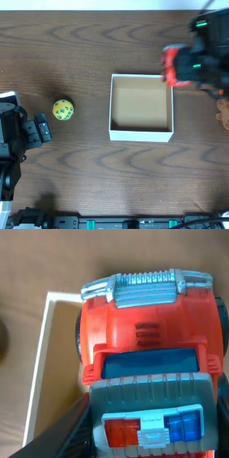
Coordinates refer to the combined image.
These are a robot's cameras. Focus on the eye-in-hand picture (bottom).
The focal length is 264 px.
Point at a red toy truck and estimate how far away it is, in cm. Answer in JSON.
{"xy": [149, 366], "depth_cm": 8.7}
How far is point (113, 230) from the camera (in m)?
0.392
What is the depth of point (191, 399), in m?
0.079
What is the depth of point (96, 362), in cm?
8.9
